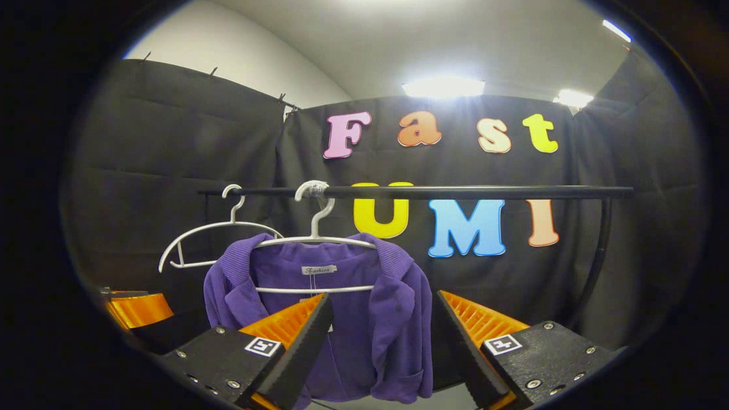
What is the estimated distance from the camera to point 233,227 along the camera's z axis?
38.85 inches

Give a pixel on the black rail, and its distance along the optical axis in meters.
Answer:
[461,192], 0.209 meters

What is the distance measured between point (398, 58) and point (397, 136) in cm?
196.8

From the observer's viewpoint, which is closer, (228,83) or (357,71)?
(228,83)

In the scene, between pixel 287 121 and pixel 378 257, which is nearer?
pixel 378 257

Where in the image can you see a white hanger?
(317, 238)

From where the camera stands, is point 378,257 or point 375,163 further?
point 375,163

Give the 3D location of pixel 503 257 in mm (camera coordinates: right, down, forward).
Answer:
(616, 278, 776)

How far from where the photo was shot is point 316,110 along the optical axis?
1.30 metres

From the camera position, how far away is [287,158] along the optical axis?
4.063 ft

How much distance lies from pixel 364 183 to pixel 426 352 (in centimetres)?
93.1

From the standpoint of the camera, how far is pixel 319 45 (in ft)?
5.85

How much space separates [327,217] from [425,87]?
108.49 inches

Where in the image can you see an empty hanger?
(215, 236)

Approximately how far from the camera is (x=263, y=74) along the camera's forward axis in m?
1.34

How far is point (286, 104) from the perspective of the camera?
137.8 centimetres

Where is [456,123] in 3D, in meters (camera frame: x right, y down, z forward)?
(0.493, -0.506, 0.991)

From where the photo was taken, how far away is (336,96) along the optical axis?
8.563 ft

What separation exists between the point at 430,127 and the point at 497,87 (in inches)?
98.39

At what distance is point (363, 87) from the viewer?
2848 mm

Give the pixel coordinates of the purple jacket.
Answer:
[353, 330]
